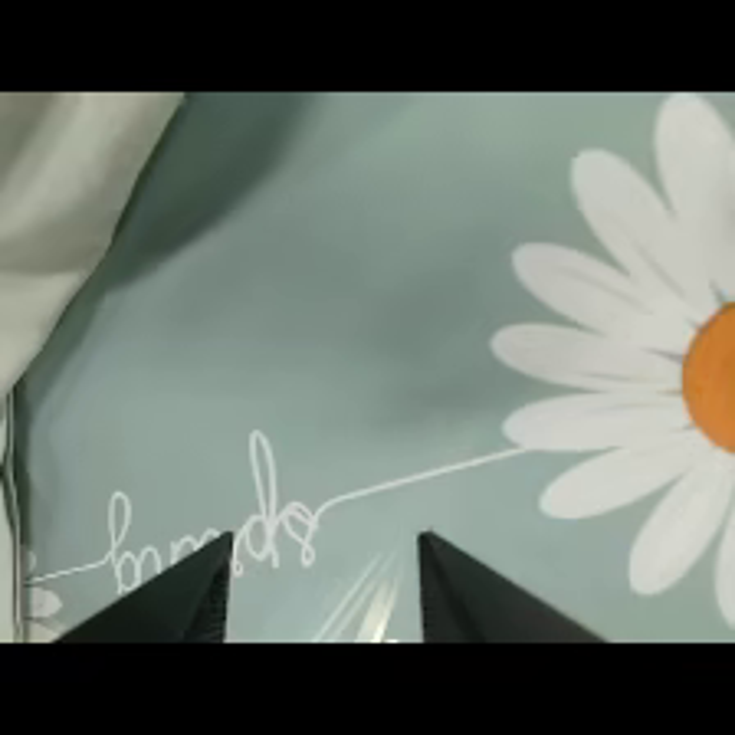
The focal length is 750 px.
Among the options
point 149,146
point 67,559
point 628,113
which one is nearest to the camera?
point 628,113

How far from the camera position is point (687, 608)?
17.6cm

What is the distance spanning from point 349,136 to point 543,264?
55 millimetres

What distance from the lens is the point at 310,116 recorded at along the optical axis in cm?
18.2

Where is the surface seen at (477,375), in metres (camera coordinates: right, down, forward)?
(0.038, -0.008, 0.183)

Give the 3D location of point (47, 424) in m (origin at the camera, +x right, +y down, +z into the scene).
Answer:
(-0.097, 0.006, 0.268)

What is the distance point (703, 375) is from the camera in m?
0.156

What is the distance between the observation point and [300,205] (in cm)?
19.2

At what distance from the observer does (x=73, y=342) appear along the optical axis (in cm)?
24.9

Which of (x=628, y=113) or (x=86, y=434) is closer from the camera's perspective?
(x=628, y=113)

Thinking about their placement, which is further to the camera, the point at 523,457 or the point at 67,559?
the point at 67,559

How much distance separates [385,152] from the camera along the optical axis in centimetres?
17.6

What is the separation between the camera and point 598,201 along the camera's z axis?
158 millimetres

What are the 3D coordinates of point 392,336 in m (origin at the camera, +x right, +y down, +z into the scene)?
(0.019, -0.018, 0.192)

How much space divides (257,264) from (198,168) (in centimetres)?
3.0

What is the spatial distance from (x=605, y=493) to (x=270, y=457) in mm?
94

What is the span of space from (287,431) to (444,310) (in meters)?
0.061

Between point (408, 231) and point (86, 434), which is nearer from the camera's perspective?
point (408, 231)

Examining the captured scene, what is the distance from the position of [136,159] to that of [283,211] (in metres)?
0.049

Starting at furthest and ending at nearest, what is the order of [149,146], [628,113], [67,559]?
[67,559]
[149,146]
[628,113]

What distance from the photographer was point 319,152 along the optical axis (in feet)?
0.606

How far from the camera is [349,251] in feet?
0.624
